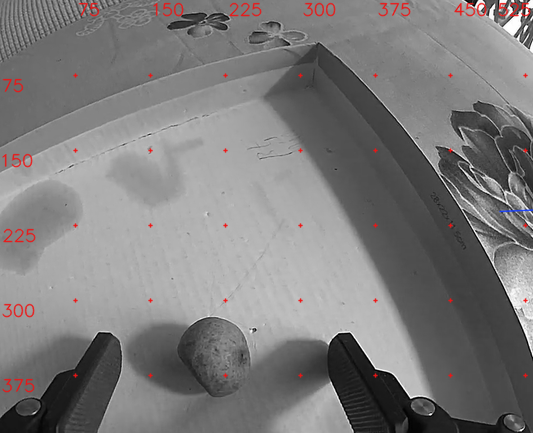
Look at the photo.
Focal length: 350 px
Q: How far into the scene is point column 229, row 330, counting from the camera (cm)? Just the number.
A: 10.9
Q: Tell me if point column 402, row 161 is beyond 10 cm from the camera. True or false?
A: true
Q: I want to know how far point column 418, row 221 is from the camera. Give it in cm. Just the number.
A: 14.8
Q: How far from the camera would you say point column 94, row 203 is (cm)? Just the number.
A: 15.6
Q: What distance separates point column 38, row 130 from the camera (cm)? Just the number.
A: 14.5
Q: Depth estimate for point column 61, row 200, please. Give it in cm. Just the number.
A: 15.8
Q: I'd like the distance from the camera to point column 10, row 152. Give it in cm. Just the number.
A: 14.4
